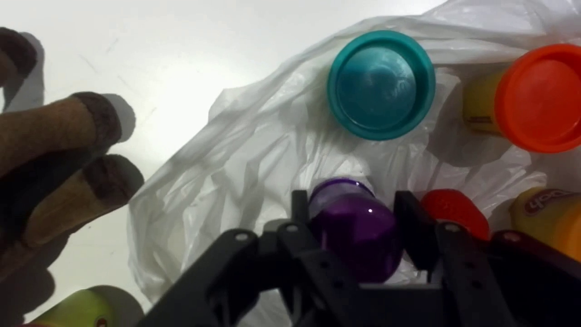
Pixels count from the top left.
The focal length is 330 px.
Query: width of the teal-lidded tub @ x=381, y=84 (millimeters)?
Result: About 51 mm.
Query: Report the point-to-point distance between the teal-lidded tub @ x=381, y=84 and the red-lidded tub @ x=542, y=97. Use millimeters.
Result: About 79 mm.
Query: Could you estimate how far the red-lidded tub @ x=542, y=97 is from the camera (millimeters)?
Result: About 163 mm.
